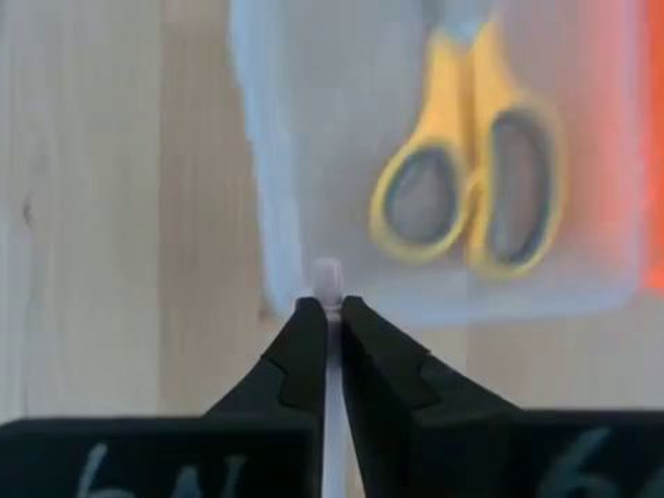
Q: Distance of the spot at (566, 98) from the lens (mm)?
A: 187 mm
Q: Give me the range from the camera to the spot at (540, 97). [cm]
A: 18.8 cm
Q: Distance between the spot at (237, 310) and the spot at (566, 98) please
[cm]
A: 16.2 cm
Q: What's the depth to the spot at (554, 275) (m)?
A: 0.196 m
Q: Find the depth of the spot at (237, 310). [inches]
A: 7.9 in
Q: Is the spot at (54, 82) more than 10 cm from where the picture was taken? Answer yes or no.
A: Yes
